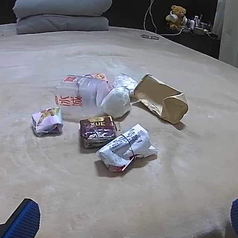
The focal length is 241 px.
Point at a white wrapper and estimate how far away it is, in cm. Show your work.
Pixel: (126, 148)
Opposite edges: (104, 164), (149, 137)
Size in pixels = √((149 − 104)² + (164 − 137)²) = 52 px
True size ≈ 7.0 cm
Distance from the camera = focal length × true size ÷ size in pixels = 241 × 7.0 ÷ 52 = 32.4 cm
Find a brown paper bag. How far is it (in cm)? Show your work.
Pixel: (162, 103)
Opposite edges: (135, 85), (185, 113)
Size in pixels = √((185 − 135)² + (113 − 85)²) = 57 px
True size ≈ 10.2 cm
Distance from the camera = focal length × true size ÷ size in pixels = 241 × 10.2 ÷ 57 = 43.1 cm
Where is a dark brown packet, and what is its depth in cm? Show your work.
Pixel: (97, 129)
Opposite edges: (79, 136), (118, 129)
Size in pixels = √((118 − 79)² + (136 − 129)²) = 40 px
True size ≈ 5.6 cm
Distance from the camera = focal length × true size ÷ size in pixels = 241 × 5.6 ÷ 40 = 33.7 cm
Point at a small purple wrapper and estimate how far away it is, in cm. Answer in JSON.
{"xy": [46, 121], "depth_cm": 34.6}
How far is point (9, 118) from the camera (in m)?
0.371
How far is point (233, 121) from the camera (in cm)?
50.5
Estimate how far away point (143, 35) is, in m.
1.670
